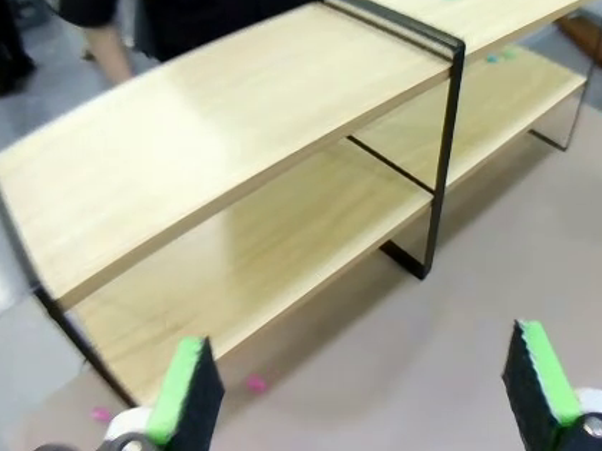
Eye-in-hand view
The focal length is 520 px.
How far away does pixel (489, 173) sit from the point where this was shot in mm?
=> Close to 837 millimeters.
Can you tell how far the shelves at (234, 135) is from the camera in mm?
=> Maybe 402 millimeters.
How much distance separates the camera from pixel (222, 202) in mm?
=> Roughly 365 millimeters from the viewpoint.
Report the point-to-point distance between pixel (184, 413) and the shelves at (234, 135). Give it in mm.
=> Around 315 millimeters, point to point.
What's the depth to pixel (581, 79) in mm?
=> Approximately 748 millimeters.
